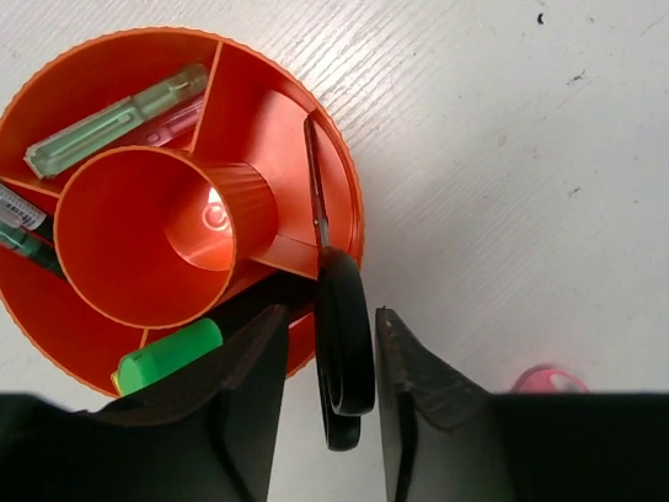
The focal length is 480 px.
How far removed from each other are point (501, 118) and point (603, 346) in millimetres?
152

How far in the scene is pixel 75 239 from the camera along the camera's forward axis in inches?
7.23

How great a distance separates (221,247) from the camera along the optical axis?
27.2 cm

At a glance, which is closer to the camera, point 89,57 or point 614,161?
point 89,57

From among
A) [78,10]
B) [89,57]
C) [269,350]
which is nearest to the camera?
[269,350]

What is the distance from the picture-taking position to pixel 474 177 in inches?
10.82

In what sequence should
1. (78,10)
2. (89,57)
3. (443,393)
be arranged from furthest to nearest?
1. (78,10)
2. (89,57)
3. (443,393)

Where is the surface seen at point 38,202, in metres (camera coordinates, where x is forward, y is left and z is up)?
(0.197, 0.120, 0.020)

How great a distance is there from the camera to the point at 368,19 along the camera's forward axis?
0.263 meters

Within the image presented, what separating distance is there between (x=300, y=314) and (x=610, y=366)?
0.676 ft

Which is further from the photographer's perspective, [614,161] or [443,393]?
[614,161]

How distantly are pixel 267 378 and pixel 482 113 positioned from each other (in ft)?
0.682

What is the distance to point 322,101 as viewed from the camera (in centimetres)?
27.0

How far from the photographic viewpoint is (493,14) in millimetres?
261

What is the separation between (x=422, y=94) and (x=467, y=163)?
0.046 m

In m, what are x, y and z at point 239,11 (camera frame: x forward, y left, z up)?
(0.263, 0.051, 0.129)

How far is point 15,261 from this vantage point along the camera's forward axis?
20.0 centimetres

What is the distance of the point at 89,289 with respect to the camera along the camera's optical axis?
18.5 centimetres

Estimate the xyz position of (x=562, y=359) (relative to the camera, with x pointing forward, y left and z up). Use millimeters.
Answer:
(291, -141, -67)

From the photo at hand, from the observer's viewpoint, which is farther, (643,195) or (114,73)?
(643,195)

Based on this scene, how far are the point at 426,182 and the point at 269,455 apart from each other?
0.188 metres

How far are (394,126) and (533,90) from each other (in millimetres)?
80

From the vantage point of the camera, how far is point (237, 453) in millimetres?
92
